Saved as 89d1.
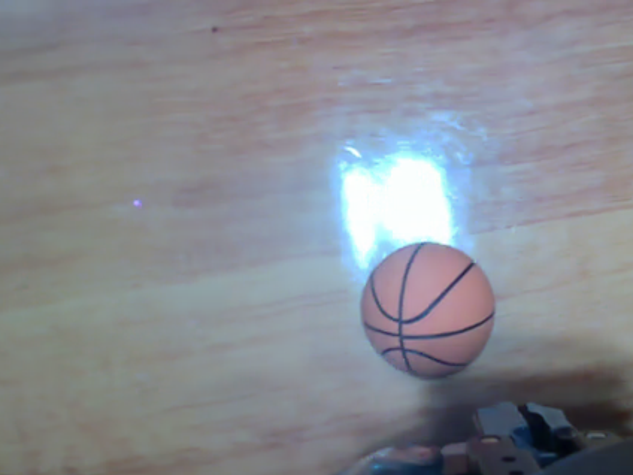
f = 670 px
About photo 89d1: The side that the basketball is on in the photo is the right.
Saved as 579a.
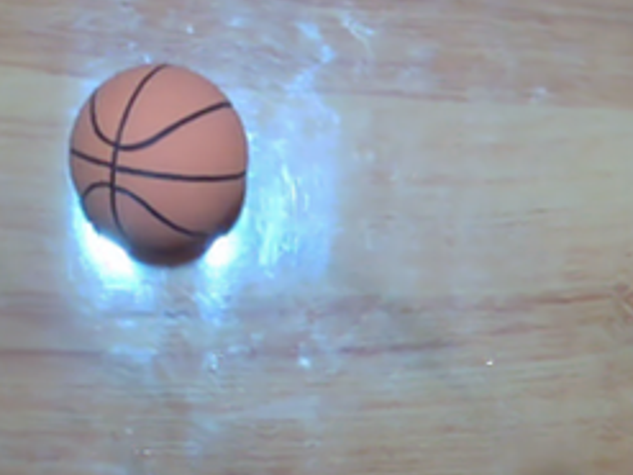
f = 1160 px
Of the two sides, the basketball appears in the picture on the left.
